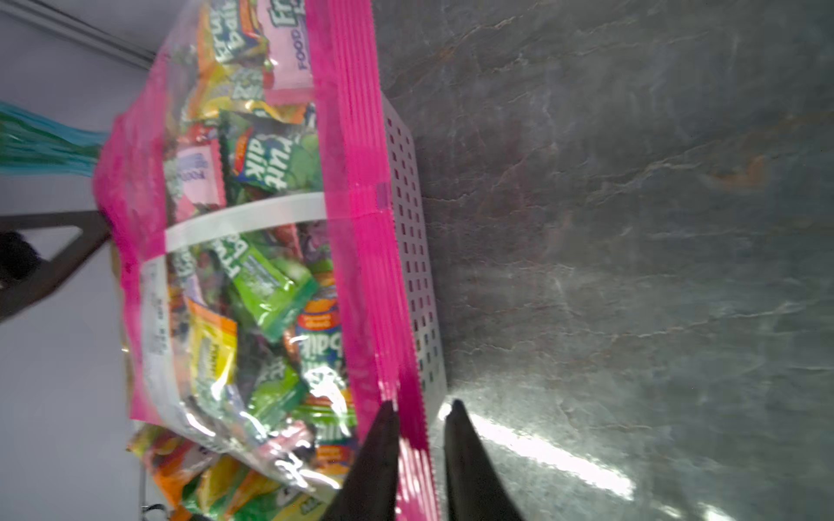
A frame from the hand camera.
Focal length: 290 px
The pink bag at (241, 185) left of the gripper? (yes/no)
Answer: yes
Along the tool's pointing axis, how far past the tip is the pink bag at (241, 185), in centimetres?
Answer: 5.6 centimetres
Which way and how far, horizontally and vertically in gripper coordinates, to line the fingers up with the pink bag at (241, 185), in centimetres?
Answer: left: 7.3 centimetres, up: 5.8 centimetres
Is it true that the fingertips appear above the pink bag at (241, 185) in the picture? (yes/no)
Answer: no
